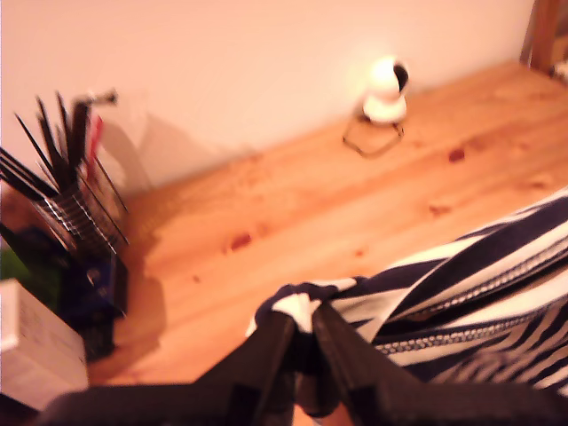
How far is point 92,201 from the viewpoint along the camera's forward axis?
63.3cm

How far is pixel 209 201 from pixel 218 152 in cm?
11.9

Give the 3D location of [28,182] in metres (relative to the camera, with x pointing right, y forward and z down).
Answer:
(-0.371, 0.565, -0.054)

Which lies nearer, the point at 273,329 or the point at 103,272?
the point at 273,329

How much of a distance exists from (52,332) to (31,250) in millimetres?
129

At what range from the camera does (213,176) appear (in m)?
0.803

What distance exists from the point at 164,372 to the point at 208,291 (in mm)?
128

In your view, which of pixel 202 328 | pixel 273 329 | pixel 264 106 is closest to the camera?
pixel 273 329

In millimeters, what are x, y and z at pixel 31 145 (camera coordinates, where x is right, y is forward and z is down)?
(-438, 673, -126)

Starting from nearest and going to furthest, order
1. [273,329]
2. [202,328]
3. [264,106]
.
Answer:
1. [273,329]
2. [202,328]
3. [264,106]

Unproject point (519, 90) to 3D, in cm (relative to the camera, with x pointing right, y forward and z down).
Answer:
(46.4, 83.1, -27.1)

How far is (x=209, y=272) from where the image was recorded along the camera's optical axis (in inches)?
24.96

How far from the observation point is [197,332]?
1.849 ft

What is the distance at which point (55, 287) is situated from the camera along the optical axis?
23.14 inches

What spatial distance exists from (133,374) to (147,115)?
430 mm

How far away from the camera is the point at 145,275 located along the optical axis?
652 millimetres

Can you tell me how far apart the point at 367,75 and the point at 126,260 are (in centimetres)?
57.9

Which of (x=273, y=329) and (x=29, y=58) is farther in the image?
(x=29, y=58)

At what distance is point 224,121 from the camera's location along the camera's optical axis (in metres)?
0.770

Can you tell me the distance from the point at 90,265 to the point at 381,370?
0.632 m

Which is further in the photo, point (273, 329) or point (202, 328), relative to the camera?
point (202, 328)

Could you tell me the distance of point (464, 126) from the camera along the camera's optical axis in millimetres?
778

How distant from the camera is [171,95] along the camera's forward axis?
0.700 meters
